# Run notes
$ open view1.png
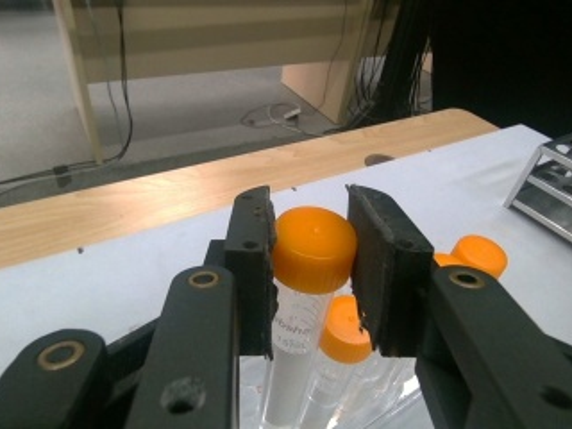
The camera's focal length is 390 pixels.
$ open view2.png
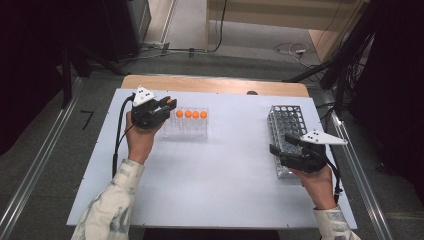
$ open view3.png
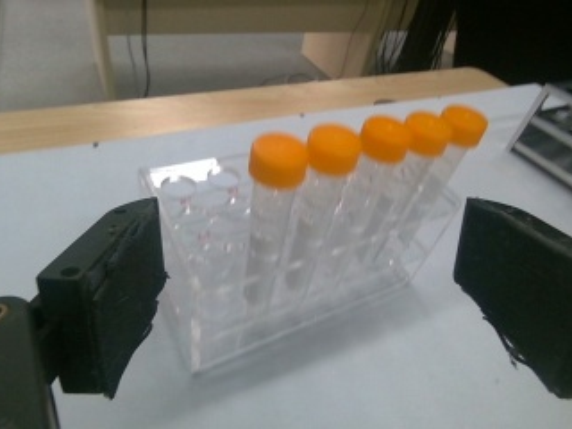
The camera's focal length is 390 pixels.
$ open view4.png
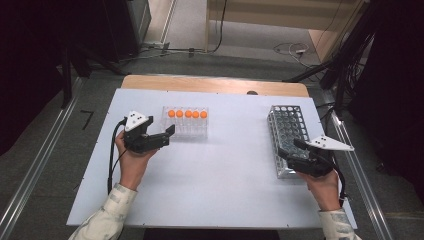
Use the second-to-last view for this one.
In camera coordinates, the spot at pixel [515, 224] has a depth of 3.3 inches.
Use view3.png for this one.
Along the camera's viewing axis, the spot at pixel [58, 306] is 2.5 inches out.
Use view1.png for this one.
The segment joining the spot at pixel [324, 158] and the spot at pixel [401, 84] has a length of 46.8 inches.
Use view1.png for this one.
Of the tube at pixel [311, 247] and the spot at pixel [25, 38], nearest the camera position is the tube at pixel [311, 247].
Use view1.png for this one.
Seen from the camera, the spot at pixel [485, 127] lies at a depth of 23.6 inches.
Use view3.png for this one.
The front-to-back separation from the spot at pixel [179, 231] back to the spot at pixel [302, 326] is 2.3 inches.
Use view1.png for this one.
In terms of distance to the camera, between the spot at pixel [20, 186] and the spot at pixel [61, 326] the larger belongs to the spot at pixel [20, 186].
